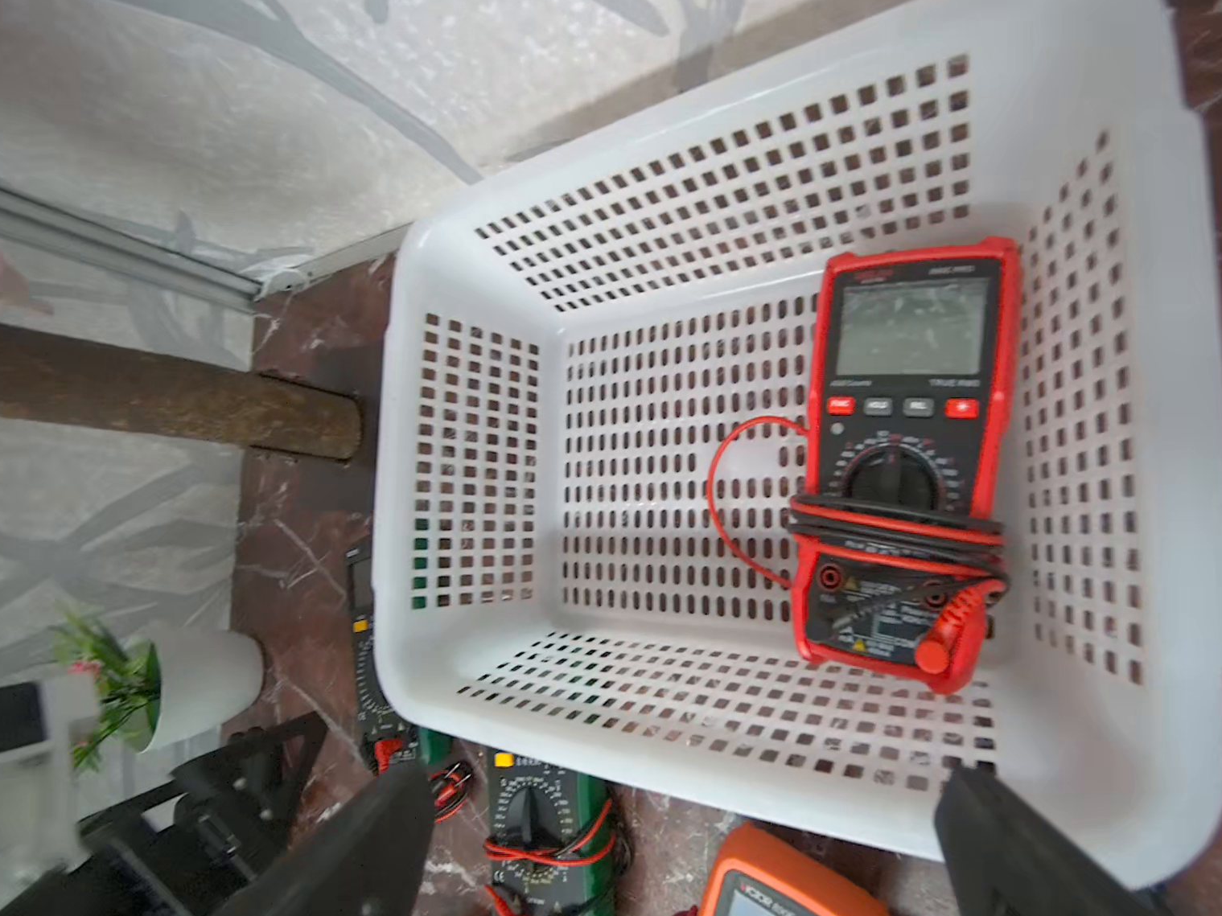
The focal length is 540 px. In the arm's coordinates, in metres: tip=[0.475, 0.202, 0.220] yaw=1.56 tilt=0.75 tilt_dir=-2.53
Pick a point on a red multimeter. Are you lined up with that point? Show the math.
Red multimeter: pixel (899, 576)
Going straight down, the gripper lands at: (852, 654)
Gap right in the image ≈ 0.020 m
Gap up in the image ≈ 0.030 m
Image right, in the arm's axes = (cos(yaw), sin(yaw)) = (cos(1.56), sin(1.56)) = (0.011, 1.000)
Image up, in the arm's axes = (-sin(yaw), cos(yaw)) = (-1.000, 0.011)
Move = gap right × image right + gap up × image up = 0.020 × (0.011, 1.000) + 0.030 × (-1.000, 0.011) = (-0.030, 0.020) m
New position = tip + move = (0.475, 0.202) + (-0.030, 0.020) = (0.445, 0.222) m
Length of the move = √((-0.030)² + 0.020²) = 0.036 m
Lined up (within 0.02 m)? 0.036 ≥ 0.02, so no
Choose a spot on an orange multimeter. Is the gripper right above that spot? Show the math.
Orange multimeter: pixel (781, 908)
Going straight down, the gripper lands at: (852, 654)
Gap right in the image ≈ -0.037 m
Gap up in the image ≈ -0.106 m
Image right, in the arm's axes = (cos(yaw), sin(yaw)) = (cos(1.56), sin(1.56)) = (0.011, 1.000)
Image up, in the arm's axes = (-sin(yaw), cos(yaw)) = (-1.000, 0.011)
Move = gap right × image right + gap up × image up = -0.037 × (0.011, 1.000) + (-0.106) × (-1.000, 0.011) = (0.106, -0.038) m
New position = tip + move = (0.475, 0.202) + (0.106, -0.038) = (0.581, 0.164) m
Length of the move = √(0.106² + (-0.038)²) = 0.113 m
Lined up (within 0.02 m)? 0.113 ≥ 0.02, so no
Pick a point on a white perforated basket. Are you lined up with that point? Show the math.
White perforated basket: pixel (604, 294)
Going straight down, the gripper lands at: (852, 654)
Gap right in the image ≈ -0.155 m
Gap up in the image ≈ 0.190 m
Image right, in the arm's axes = (cos(yaw), sin(yaw)) = (cos(1.56), sin(1.56)) = (0.011, 1.000)
Image up, in the arm's axes = (-sin(yaw), cos(yaw)) = (-1.000, 0.011)
Move = gap right × image right + gap up × image up = -0.155 × (0.011, 1.000) + 0.190 × (-1.000, 0.011) = (-0.192, -0.153) m
New position = tip + move = (0.475, 0.202) + (-0.192, -0.153) = (0.283, 0.049) m
Length of the move = √((-0.192)² + (-0.153)²) = 0.246 m
Lined up (within 0.02 m)? 0.246 ≥ 0.02, so no
